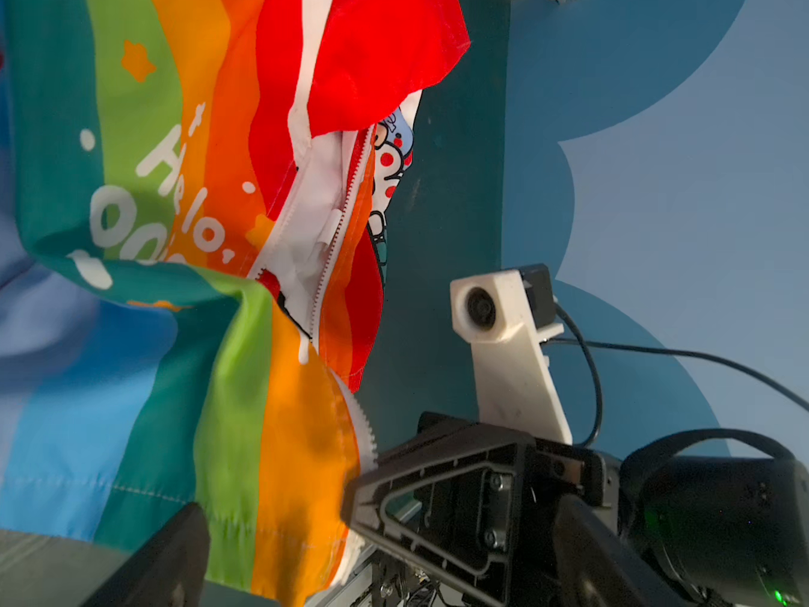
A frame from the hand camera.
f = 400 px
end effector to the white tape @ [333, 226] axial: 9in
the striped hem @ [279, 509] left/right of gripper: left
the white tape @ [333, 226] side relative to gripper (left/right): left
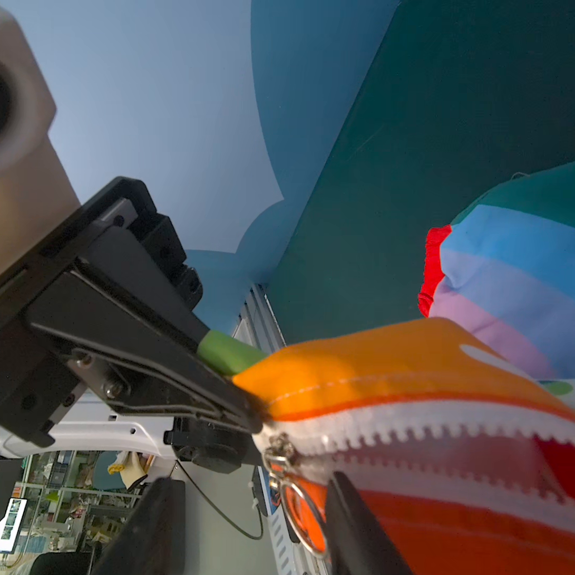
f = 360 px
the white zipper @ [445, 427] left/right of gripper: right
